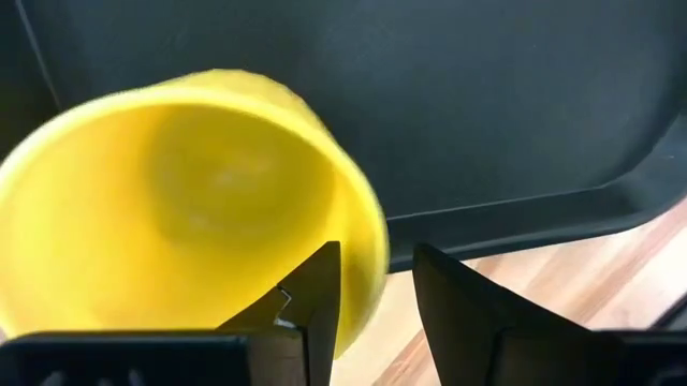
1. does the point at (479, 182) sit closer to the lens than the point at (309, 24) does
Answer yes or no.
no
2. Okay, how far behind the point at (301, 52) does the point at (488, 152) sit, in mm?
approximately 46 mm
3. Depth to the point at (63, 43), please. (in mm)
approximately 144 mm
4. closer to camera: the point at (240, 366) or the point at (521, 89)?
the point at (240, 366)
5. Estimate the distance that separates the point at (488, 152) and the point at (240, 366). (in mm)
approximately 211 mm
